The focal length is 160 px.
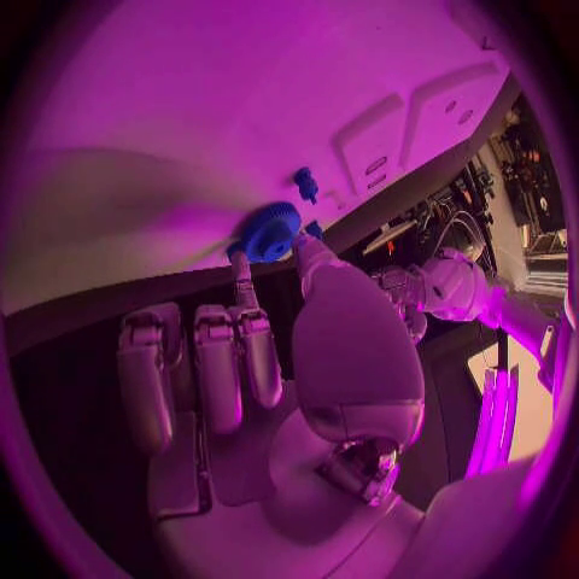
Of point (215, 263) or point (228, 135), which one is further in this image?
point (215, 263)

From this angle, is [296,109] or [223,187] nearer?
[296,109]

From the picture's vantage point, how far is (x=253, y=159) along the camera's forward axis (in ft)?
0.25

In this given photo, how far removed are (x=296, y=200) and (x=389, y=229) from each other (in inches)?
62.07

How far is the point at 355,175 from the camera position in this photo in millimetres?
124

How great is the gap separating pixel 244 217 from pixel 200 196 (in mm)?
47

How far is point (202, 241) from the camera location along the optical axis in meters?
0.12

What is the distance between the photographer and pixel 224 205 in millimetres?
100

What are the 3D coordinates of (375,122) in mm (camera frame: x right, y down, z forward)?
(57, -84, 71)

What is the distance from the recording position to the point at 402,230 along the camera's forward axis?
1.21m

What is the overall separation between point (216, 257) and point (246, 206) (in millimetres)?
71

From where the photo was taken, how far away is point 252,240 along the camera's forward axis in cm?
13.6

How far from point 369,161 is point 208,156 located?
12.4 cm

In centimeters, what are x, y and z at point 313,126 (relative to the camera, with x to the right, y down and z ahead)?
(1.6, -7.2, 7.1)

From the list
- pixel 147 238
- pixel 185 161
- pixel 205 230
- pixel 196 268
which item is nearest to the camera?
pixel 185 161

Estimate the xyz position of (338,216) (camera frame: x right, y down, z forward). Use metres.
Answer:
(0.081, -0.089, 0.228)

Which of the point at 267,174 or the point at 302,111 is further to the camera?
the point at 267,174

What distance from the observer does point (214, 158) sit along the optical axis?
6.4 centimetres

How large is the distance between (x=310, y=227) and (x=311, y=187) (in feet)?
0.34

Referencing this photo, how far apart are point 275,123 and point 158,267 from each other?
131mm

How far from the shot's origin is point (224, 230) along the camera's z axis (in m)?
0.13

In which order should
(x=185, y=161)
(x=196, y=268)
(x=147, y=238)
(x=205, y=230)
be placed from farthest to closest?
(x=196, y=268) → (x=205, y=230) → (x=147, y=238) → (x=185, y=161)

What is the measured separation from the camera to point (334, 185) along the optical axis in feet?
0.46
